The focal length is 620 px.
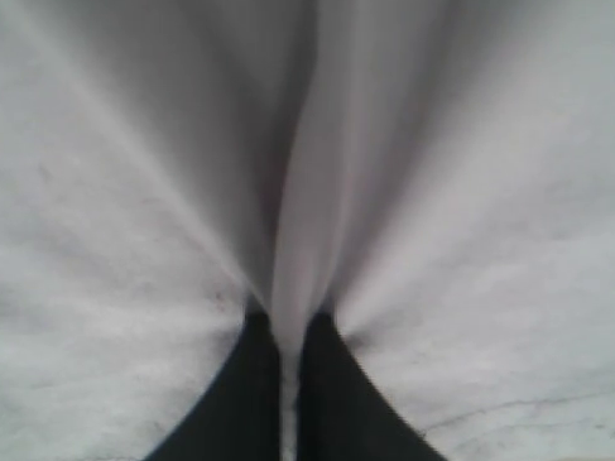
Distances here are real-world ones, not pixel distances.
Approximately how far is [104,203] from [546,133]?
73mm

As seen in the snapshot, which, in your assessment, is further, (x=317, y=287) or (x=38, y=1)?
(x=317, y=287)

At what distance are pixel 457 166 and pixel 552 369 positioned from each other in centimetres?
6.2

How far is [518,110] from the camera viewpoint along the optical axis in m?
0.096

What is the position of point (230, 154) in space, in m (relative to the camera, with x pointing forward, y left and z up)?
(0.095, 0.012, 0.012)

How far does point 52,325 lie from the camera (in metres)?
0.119

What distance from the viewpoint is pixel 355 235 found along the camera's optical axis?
0.105 meters

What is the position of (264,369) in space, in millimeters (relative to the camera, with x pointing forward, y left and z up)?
(95, 6, -21)

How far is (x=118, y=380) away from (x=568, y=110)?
0.326ft

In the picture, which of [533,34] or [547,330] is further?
[547,330]

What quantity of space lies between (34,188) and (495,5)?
7.6cm

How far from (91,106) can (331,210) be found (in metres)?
0.040

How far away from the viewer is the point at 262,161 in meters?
0.096

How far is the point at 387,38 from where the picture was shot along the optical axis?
0.084 metres

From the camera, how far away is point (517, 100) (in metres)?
0.094

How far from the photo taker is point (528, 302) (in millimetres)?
125

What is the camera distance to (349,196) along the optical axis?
100 mm

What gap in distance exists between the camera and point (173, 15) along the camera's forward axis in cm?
8.1

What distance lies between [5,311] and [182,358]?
0.114 ft

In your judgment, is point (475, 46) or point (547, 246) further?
point (547, 246)

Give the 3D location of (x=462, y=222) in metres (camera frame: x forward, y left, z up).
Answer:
(0.109, -0.027, 0.001)
